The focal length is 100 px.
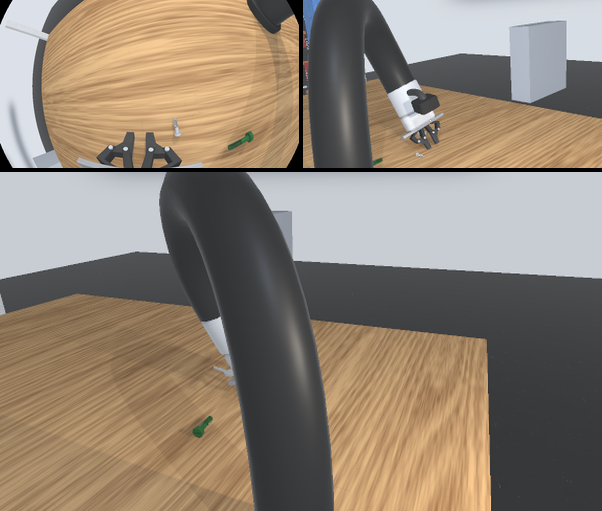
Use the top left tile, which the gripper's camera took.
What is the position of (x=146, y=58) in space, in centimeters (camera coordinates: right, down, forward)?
(-0.4, -3.0, 11.7)

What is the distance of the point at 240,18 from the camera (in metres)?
0.085

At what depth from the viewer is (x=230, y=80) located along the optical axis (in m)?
0.091

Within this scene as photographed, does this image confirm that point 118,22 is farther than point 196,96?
Yes

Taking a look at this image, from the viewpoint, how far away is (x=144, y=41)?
11.9 cm

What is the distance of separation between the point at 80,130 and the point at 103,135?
0.204 ft

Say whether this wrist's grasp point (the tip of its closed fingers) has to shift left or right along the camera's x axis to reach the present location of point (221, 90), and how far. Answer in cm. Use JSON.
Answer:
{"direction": "right", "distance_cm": 9.4}

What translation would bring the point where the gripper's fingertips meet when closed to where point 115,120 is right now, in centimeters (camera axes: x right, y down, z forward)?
(-3.5, -1.0, 1.9)

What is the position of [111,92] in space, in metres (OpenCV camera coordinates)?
(-0.052, 0.012, 0.127)

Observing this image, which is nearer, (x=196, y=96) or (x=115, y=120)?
(x=196, y=96)

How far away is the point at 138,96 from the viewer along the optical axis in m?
0.117

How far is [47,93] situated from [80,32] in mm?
222

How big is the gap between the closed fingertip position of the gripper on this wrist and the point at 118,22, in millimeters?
163

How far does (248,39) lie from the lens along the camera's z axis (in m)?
0.082

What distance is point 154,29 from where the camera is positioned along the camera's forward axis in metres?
0.116

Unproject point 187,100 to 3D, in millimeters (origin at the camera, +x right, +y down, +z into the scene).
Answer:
(41, 19, 104)

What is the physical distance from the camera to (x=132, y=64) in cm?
12.1

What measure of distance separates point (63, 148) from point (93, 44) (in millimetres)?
300

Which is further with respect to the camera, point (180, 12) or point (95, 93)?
point (95, 93)

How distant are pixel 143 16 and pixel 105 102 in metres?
0.132

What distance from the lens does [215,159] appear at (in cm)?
8.8

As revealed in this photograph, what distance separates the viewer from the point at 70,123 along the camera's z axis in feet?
0.499

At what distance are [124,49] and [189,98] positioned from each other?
4.00 inches

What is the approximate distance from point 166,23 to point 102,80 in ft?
0.379
